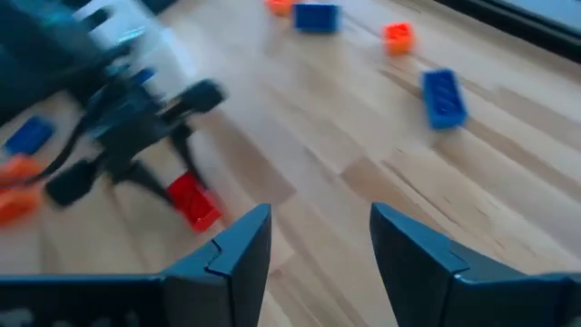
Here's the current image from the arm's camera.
Which direction, right or left in the image, do you nudge the orange block @ (398, 36) to move it nearer the red block @ (191, 196)?
left
Going straight to the red block @ (191, 196) from the orange block @ (398, 36), does the wrist move toward the image's right or left side?
left
